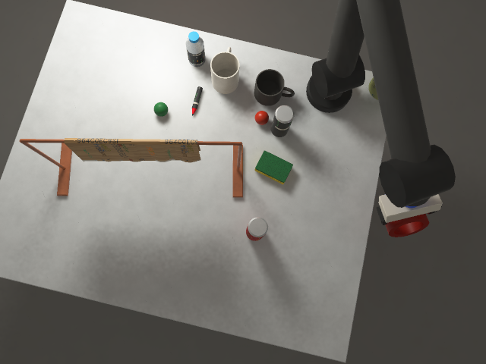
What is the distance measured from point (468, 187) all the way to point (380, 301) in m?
0.67

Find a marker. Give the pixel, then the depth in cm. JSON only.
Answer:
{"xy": [197, 99], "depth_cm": 132.0}

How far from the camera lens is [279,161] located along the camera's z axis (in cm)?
127.4

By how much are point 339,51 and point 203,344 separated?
4.293 feet

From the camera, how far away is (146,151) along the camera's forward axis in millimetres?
1062

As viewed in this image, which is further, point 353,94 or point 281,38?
point 281,38

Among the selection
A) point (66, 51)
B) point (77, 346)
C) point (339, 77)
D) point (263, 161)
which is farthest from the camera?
point (77, 346)

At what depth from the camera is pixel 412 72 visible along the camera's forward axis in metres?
0.88

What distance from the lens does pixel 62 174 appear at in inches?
49.69

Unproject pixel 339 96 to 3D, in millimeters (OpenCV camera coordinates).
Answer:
(293, -259, 1314)

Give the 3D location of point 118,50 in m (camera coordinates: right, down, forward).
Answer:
(-0.389, -0.413, 1.362)

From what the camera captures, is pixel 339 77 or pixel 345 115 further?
pixel 345 115

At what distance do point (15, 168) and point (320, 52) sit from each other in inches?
57.73

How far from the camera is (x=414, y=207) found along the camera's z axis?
3.339 feet

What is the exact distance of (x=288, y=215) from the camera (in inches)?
50.08

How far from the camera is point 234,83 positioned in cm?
129.1

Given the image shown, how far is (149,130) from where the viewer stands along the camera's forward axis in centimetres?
131.2

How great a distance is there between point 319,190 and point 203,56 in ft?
1.76

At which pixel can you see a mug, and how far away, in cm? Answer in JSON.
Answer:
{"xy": [270, 86], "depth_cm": 135.0}
